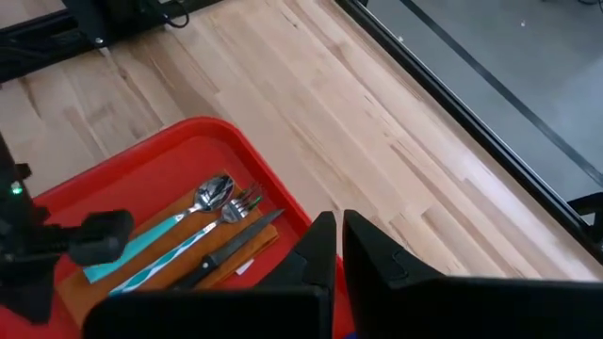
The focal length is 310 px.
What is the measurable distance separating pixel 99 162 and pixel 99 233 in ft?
0.690

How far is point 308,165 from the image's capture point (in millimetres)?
455

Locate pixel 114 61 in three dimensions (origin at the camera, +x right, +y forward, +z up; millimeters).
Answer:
(-303, 473, 170)

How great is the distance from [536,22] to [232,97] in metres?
2.512

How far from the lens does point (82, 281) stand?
345 millimetres

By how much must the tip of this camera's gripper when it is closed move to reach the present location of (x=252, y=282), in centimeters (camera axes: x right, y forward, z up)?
(-8.0, 26.7, -12.1)

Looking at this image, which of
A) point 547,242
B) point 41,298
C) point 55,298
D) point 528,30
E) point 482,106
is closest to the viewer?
point 41,298

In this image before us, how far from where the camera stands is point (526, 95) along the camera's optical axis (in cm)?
179.5

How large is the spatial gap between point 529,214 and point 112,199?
61.0 centimetres

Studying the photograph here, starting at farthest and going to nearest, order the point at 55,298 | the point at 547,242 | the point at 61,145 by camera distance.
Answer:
the point at 547,242 → the point at 61,145 → the point at 55,298

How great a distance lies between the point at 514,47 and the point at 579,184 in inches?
37.17

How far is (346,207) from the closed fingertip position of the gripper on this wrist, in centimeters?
33.3

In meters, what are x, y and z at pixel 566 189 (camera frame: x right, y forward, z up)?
(1.345, 1.566, -0.103)

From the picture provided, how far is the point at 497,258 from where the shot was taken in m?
0.442

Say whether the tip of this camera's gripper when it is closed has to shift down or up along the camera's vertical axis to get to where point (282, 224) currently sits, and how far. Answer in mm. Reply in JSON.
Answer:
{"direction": "down", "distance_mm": 55}

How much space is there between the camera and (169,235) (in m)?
0.376

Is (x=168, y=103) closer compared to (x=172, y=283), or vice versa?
(x=172, y=283)

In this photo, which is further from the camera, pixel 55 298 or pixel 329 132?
pixel 329 132

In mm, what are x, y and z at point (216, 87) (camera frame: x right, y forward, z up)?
(-146, 484, 132)

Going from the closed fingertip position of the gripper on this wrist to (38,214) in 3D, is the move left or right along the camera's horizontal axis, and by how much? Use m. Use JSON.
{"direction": "left", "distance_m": 0.239}

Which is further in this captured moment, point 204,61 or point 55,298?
point 204,61

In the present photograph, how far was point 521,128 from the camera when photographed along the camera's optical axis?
1.684m

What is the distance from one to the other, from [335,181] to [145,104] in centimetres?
30.6

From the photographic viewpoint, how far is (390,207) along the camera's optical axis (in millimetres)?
448

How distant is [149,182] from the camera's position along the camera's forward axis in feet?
1.330

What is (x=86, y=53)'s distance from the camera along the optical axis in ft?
1.544

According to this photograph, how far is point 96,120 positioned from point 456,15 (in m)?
2.226
